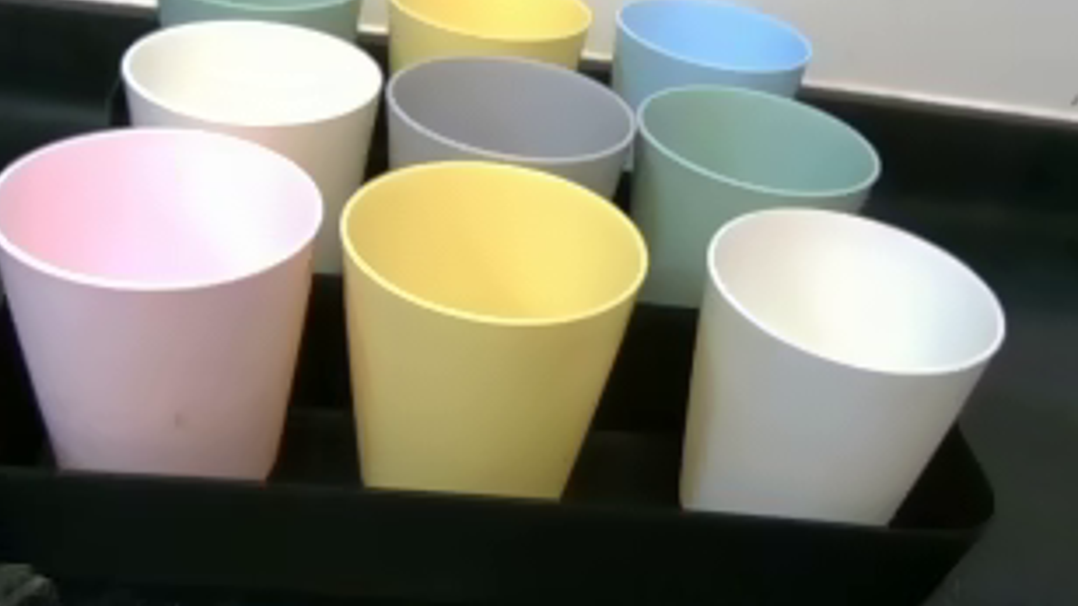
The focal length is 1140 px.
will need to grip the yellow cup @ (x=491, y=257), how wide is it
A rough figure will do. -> 6 centimetres
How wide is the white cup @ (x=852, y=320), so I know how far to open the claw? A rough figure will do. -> 6 centimetres
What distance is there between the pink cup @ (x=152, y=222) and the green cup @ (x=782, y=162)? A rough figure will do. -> 20 centimetres
